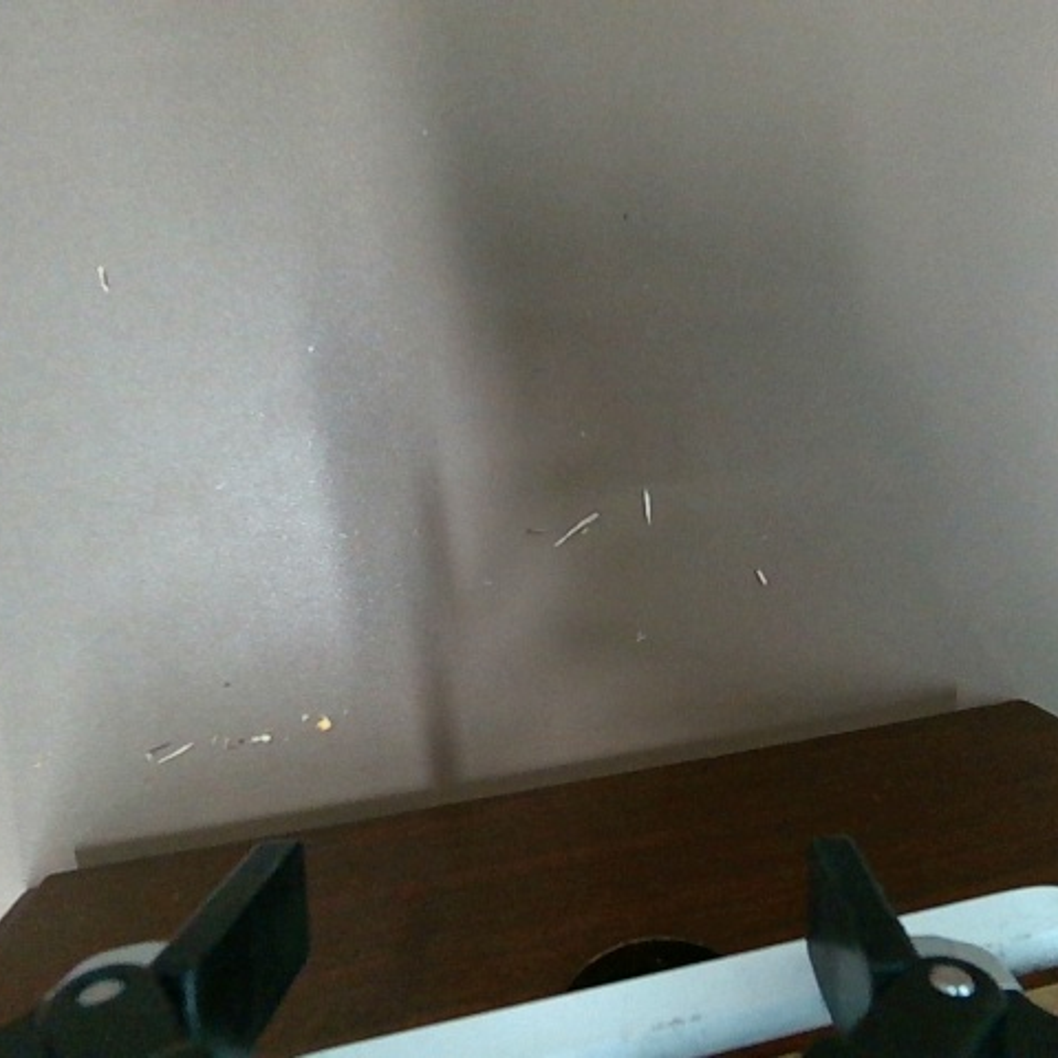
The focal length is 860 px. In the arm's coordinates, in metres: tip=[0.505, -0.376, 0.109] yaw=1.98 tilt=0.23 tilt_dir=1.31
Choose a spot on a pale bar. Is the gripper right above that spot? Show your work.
Pale bar: at (671, 1003)
Spot straight below the gripper: (511, 651)
Error right in the image ≈ 0.016 m
Error up in the image ≈ -0.013 m
Image right, in the arm's axes = (cos(yaw), sin(yaw)) = (cos(1.98), sin(1.98)) = (-0.398, 0.917)
Image up, in the arm's axes = (-sin(yaw), cos(yaw)) = (-0.917, -0.398)
Move = error right × image right + error up × image up = 0.016 × (-0.398, 0.917) + (-0.013) × (-0.917, -0.398) = (0.006, 0.020) m
Target = tip + move = (0.505, -0.376) + (0.006, 0.020) = (0.511, -0.356) m
Distance to move = √(0.006² + 0.020²) = 0.021 m
Lined up (within 0.02 m)? 0.021 ≥ 0.02, so no
